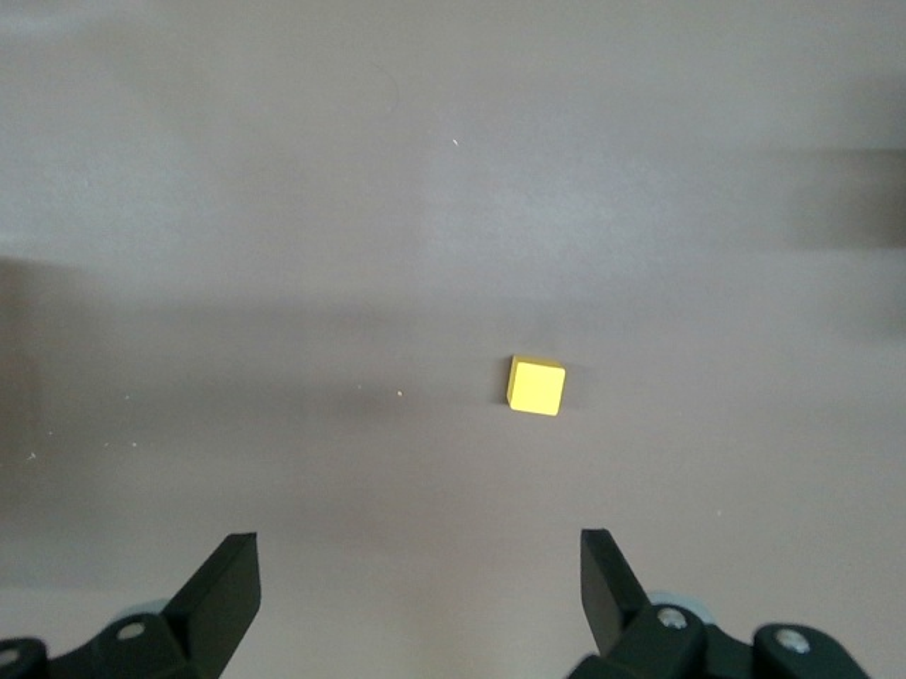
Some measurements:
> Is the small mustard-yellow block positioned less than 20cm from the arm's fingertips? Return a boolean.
False
